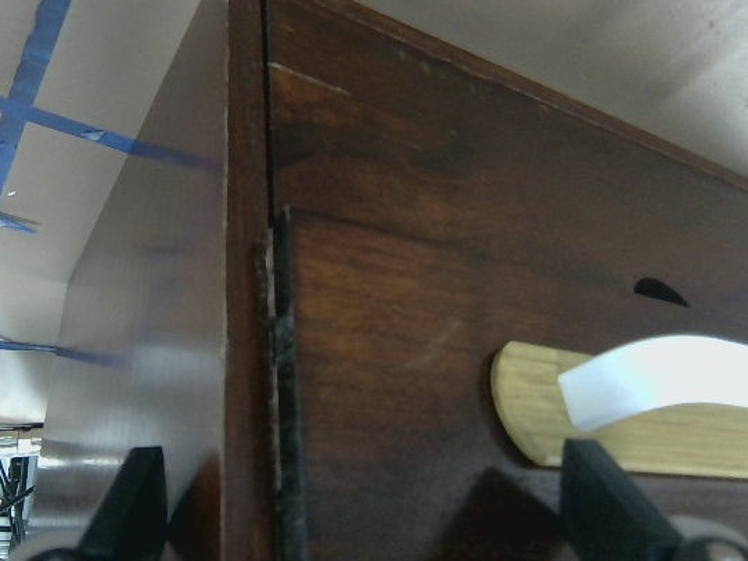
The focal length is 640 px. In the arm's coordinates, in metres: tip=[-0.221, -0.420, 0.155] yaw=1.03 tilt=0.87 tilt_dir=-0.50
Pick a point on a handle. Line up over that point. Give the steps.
Handle: at (665, 381)
Spot straight below the gripper: (317, 36)
Offset right in the picture ≈ 0.081 m
Offset up in the picture ≈ 0.005 m, after correcting for the viewing angle (in raw pixels, the point is below the landing spot)
Picture right, in the arm's axes = (cos(yaw), sin(yaw)) = (cos(1.03), sin(1.03)) = (0.515, 0.857)
Picture up, in the arm's axes = (-sin(yaw), cos(yaw)) = (-0.857, 0.515)
Move = offset right * picture right + offset up * picture up = 0.081 * (0.515, 0.857) + 0.005 * (-0.857, 0.515) = (0.037, 0.072) m
Target = tip + move = (-0.221, -0.420) + (0.037, 0.072) = (-0.184, -0.348) m
Length of the move = sqrt(0.037^2 + 0.072^2) = 0.081 m
Lined up to begin with (within 0.02 m)? 0.081 >= 0.02, so no
